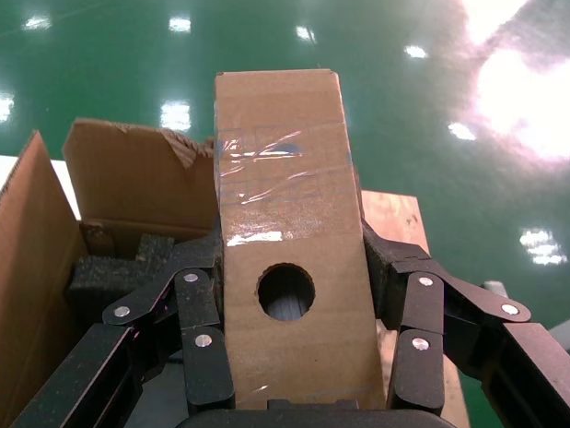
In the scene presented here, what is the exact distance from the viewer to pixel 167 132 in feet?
1.212

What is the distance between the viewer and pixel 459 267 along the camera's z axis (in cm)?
165.3

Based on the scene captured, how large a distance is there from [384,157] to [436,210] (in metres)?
0.340

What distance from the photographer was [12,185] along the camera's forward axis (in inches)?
11.99

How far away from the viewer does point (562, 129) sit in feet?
7.631

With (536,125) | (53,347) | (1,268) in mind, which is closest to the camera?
(1,268)

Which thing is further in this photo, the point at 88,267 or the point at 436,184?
the point at 436,184

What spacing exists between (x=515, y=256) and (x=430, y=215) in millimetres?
396

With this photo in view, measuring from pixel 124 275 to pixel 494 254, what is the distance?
168.9 cm

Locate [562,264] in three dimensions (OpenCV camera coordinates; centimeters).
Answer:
(121.0, 22.1, 179.6)

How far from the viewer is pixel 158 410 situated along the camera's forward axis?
447 millimetres

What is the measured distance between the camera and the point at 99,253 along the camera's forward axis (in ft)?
1.629

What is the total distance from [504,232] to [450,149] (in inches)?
18.91

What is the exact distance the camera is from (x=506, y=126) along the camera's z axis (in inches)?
87.85

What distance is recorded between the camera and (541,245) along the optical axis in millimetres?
1830

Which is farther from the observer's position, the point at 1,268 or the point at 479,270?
the point at 479,270

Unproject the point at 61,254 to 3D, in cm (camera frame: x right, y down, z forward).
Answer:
(-23.7, 4.2, 41.1)

